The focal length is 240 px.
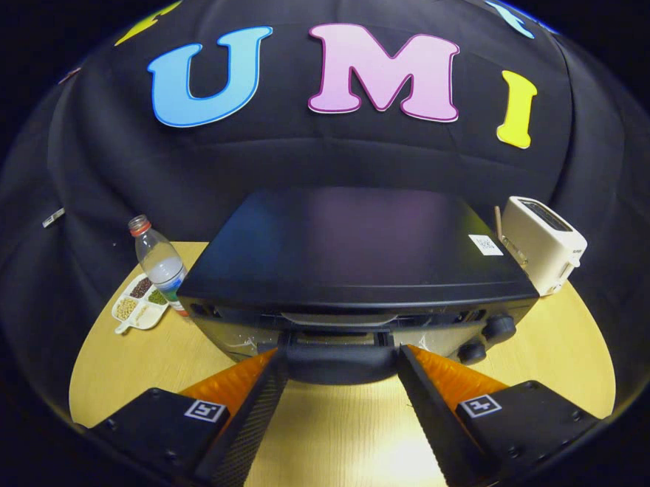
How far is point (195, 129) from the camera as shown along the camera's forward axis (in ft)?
1.654

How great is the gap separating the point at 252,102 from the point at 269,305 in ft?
1.883

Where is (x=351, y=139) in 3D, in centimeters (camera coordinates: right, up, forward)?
(6.2, 30.0, 53.9)

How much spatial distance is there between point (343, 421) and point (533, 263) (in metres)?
0.482

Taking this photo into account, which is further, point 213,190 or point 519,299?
point 213,190

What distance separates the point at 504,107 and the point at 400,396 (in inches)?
31.57

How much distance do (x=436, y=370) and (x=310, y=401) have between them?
212 millimetres

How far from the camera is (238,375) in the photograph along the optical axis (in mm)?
101

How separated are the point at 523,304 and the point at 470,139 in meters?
0.586

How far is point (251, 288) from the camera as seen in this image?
0.503 feet

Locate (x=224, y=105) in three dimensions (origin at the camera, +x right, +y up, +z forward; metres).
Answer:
(-0.264, 0.398, 0.461)

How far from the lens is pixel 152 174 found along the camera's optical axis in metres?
0.563

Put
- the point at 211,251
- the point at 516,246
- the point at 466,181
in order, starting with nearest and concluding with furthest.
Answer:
the point at 211,251, the point at 516,246, the point at 466,181

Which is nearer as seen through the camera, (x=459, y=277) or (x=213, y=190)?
(x=459, y=277)

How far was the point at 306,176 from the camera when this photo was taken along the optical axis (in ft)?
1.972

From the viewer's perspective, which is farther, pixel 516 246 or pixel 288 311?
pixel 516 246

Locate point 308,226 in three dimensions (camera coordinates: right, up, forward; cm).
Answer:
(-1.6, 1.8, 22.0)

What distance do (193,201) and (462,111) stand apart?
82.4cm

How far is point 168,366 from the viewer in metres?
0.255

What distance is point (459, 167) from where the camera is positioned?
0.559 metres

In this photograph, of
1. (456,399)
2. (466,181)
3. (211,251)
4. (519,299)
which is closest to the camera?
(456,399)

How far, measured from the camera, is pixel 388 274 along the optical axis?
0.162m

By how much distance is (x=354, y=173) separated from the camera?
591mm
